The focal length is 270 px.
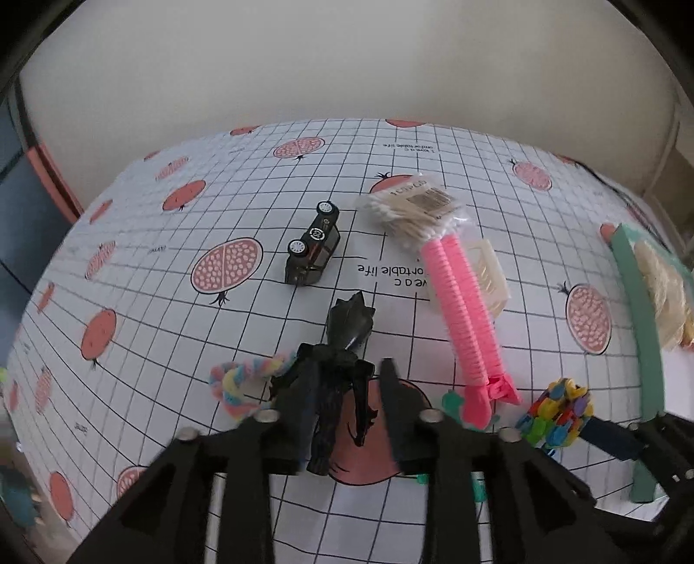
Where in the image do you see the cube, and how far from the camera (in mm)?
(555, 412), 102 mm

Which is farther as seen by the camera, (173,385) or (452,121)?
(452,121)

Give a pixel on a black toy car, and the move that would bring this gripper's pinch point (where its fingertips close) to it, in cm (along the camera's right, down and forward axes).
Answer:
(314, 244), offset (-2.1, -7.2, 5.0)

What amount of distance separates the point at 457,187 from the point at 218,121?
0.547 metres

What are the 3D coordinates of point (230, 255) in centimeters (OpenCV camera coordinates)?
(-10.5, -3.9, 22.4)

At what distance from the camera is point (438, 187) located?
20.6 centimetres

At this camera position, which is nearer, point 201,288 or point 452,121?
point 201,288

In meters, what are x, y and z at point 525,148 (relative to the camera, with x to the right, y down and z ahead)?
(0.289, -0.243, 0.306)

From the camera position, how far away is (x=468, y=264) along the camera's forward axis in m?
0.132

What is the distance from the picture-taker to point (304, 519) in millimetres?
112

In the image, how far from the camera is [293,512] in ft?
0.375

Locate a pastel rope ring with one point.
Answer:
[239,382]

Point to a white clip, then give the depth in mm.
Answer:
[490, 277], 152 mm

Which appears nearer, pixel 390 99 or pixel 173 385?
pixel 173 385

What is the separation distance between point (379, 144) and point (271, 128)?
0.212m

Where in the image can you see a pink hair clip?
(463, 312)

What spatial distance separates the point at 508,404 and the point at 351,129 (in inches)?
15.69

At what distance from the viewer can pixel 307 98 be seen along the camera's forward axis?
0.409 metres

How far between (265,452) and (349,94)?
1.770 feet

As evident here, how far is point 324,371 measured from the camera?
12.6 centimetres

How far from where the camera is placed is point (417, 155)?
0.290 m

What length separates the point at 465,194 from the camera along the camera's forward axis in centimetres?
24.2
